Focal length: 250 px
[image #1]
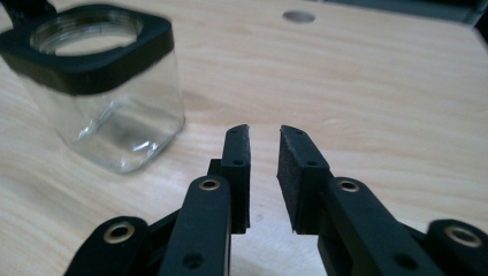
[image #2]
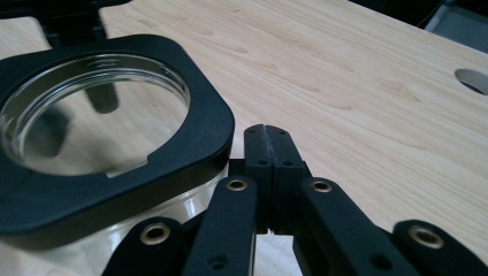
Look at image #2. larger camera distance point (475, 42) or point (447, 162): point (475, 42)
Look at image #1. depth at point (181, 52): 0.278 m
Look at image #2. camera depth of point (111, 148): 0.166 m
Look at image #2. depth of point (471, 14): 1.165 m
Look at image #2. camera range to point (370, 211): 0.157 m
